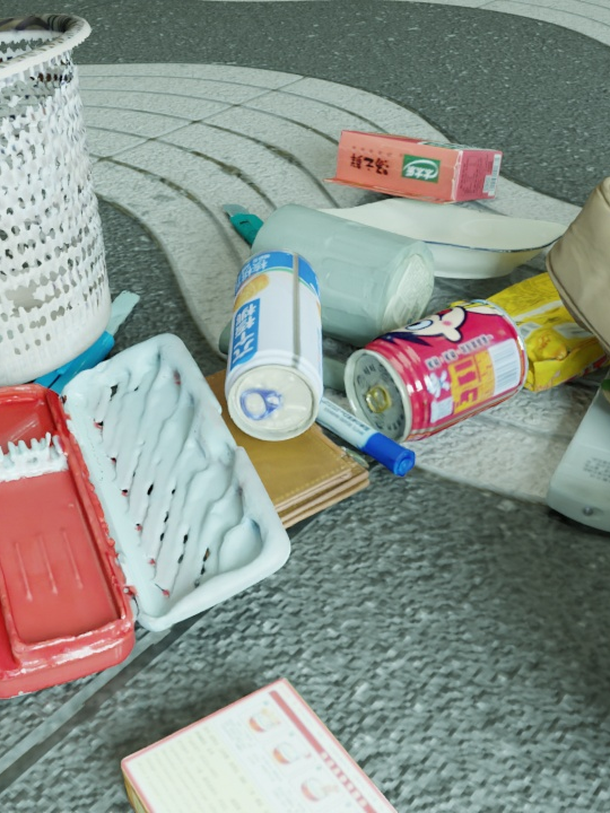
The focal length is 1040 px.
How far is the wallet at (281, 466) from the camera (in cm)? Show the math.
Endpoints: (218, 371), (305, 520)
Physical span ≈ 9.8 cm
Span in the image = √((305 − 218)² + (520 − 371)²) = 173 px
Depth = focal length × physical span ÷ span in the image = 1040 × 9.8 ÷ 173 = 58.9 cm
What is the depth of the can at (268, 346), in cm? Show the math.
Endpoints: (274, 250), (273, 441)
Physical span ≈ 11.1 cm
Span in the image = √((274 − 273)² + (441 − 250)²) = 191 px
Depth = focal length × physical span ÷ span in the image = 1040 × 11.1 ÷ 191 = 60.4 cm
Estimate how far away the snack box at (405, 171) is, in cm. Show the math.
Endpoints: (337, 158), (496, 180)
Physical span ≈ 13.8 cm
Span in the image = √((496 − 337)² + (180 − 158)²) = 161 px
Depth = focal length × physical span ÷ span in the image = 1040 × 13.8 ÷ 161 = 89.1 cm
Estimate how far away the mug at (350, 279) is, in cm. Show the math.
Endpoints: (227, 215), (434, 278)
Physical span ≈ 14.7 cm
Span in the image = √((434 − 227)² + (278 − 215)²) = 216 px
Depth = focal length × physical span ÷ span in the image = 1040 × 14.7 ÷ 216 = 70.8 cm
